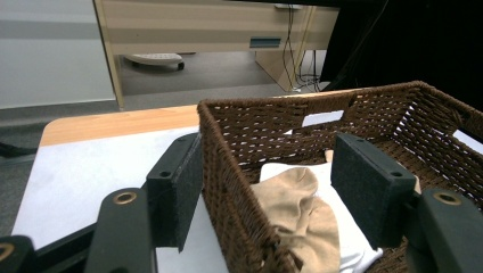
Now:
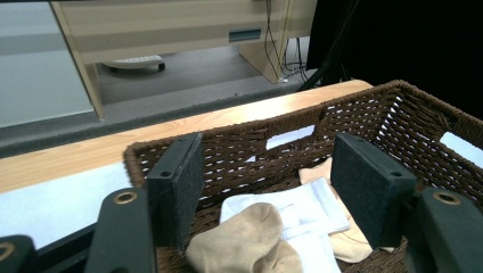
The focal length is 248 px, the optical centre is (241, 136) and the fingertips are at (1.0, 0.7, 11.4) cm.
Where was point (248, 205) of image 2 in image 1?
[285, 169]
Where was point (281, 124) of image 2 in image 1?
[318, 104]
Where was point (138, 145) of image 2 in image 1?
[208, 101]
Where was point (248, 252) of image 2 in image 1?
[293, 193]
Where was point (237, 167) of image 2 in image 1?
[277, 137]
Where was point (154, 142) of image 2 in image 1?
[220, 101]
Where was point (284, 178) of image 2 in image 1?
[311, 156]
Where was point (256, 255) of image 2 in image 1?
[301, 195]
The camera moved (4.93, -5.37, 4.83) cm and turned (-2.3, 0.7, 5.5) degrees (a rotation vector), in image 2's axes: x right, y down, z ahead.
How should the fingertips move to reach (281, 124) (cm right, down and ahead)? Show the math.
Match in image 1: (318, 104)
Lens distortion: small
Without the rotation = (318, 104) rotated by (2.3, -0.7, -5.5) degrees = (311, 87)
Parallax in y = 87 - 124 = -37 px
Pixels from centre = 87 - 136 = -49 px
Depth = (focal length · move down - pixels from centre · move ahead) / parallax = (248 · (-5.37) - (-49) · 4.83) / (-37) = (-1331.76 - (-236.67)) / (-37) = -1095.09 / (-37) = 29.6 cm
Right of the camera = (x - centre x) · depth / focal length = (281 - 241) · 29.6 / 248 = 4.8 cm
Down from the camera = (y - centre y) · depth / focal length = (124 - 136) · 29.6 / 248 = -1.4 cm
Offset = (right, down, depth) - fingertips = (4.8, -1.4, 29.6) - (1.0, 0.7, 11.4) = (3.8, -2.1, 18.2) cm
If I closed now, would that point be between the fingertips? no
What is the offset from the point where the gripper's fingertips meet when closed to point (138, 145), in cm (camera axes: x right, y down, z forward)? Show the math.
Match in image 1: (208, 101)
Lens distortion: small
Without the rotation = (208, 101) rotated by (2.3, -0.7, -5.5) degrees = (201, 94)
Parallax in x = 201 - 138 = 63 px
Pixels from centre = 201 - 241 = -40 px
Depth = (focal length · move right - pixels from centre · move ahead) / parallax = (248 · 4.93 - (-40) · 4.83) / 63 = (1222.64 - (-193.2)) / 63 = 1415.84 / 63 = 22.5 cm
Right of the camera = (x - centre x) · depth / focal length = (138 - 241) · 22.5 / 248 = -9.3 cm
Down from the camera = (y - centre y) · depth / focal length = (145 - 136) · 22.5 / 248 = 0.8 cm
Offset = (right, down, depth) - fingertips = (-9.3, 0.8, 22.5) - (1.0, 0.7, 11.4) = (-10.3, 0.1, 11.1) cm
If I closed now, would that point be between the fingertips? no
